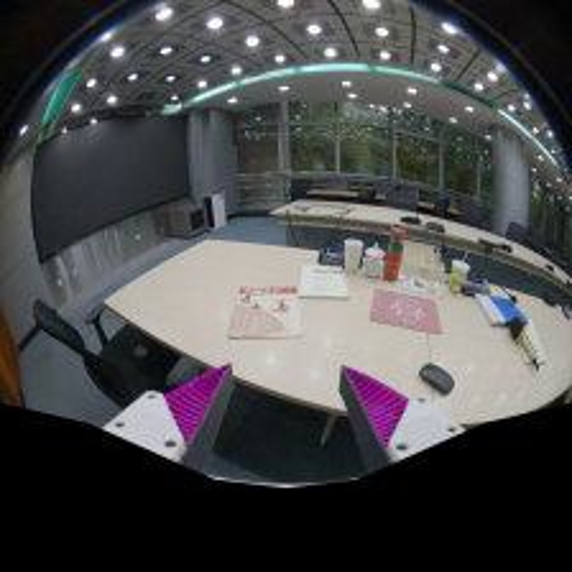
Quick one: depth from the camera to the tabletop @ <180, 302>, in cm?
About 80.3cm.
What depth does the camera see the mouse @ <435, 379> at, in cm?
About 41.9cm.
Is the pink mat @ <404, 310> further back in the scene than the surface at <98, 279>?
No.
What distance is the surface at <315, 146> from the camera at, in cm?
About 454.0cm.
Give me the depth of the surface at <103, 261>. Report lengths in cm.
About 282.3cm.
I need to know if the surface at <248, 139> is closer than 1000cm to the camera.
Yes.
